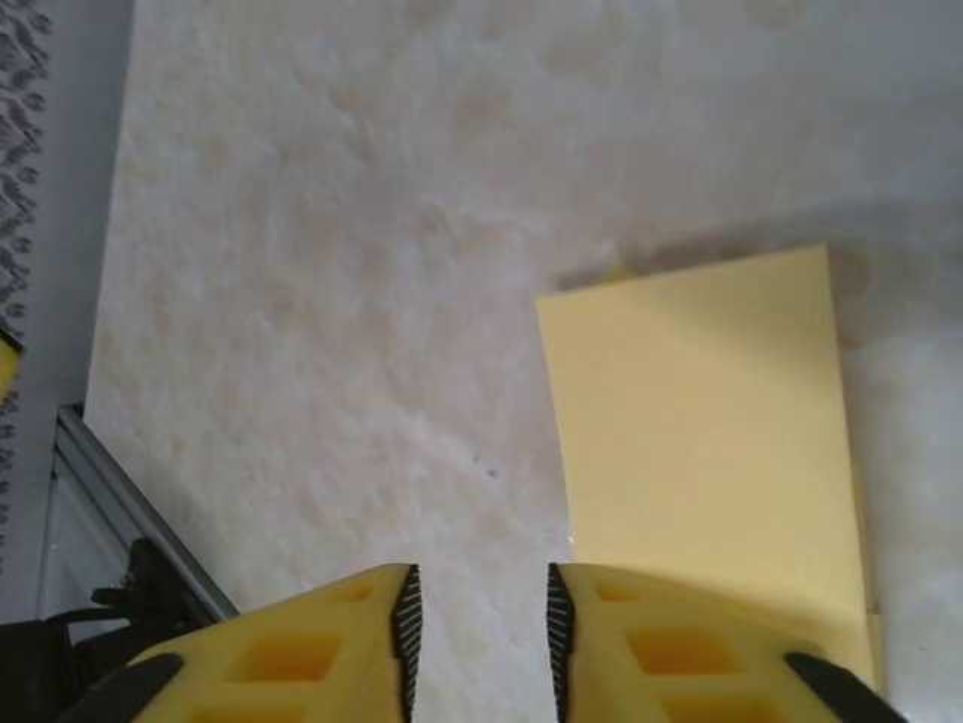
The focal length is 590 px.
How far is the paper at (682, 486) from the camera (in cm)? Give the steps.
True span: about 8.6 cm
Edge pixels: (569, 500), (851, 466)
Span in the image = sqrt((851 - 569)^2 + (500 - 466)^2) = 284 px
Distance from the camera = focal length * true span / span in the image = 590 * 8.6 / 284 = 17.9 cm
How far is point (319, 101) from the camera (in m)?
0.308
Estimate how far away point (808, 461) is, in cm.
15.4
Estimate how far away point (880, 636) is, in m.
0.157
